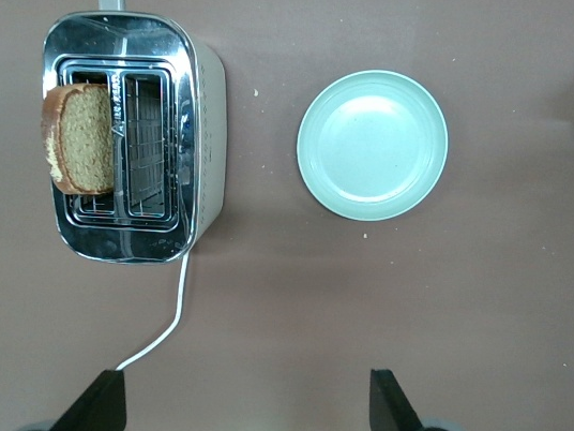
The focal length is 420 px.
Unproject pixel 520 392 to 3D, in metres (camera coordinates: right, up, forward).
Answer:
(0.373, -0.283, 0.664)

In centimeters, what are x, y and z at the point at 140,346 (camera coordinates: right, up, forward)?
(-23.8, -21.3, 66.2)

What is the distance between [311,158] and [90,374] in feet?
1.676

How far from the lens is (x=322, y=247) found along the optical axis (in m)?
0.615

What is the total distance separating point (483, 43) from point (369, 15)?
0.152 m

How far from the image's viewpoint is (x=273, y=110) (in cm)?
57.1

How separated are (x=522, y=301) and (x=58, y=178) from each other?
25.13 inches

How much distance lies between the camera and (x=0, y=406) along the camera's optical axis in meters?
0.699

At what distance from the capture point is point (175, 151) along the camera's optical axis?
0.405 m

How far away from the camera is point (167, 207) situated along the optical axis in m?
0.420

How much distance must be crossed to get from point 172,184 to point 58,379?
490mm

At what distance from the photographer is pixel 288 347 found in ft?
2.149

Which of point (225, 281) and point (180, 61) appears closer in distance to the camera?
point (180, 61)

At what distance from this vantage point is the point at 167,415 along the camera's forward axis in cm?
69.3

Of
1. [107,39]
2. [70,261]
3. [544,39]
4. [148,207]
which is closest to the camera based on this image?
[107,39]

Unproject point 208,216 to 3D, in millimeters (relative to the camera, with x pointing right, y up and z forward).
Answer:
(-95, -1, 497)

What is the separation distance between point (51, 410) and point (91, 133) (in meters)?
0.557

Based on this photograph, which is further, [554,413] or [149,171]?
[554,413]

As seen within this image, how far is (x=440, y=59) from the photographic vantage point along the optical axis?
551 mm

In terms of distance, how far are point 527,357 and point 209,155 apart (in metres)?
0.575

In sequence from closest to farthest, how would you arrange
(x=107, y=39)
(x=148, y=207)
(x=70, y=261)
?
(x=107, y=39), (x=148, y=207), (x=70, y=261)

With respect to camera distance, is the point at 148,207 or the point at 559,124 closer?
the point at 148,207

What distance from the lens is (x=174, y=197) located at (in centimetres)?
41.8
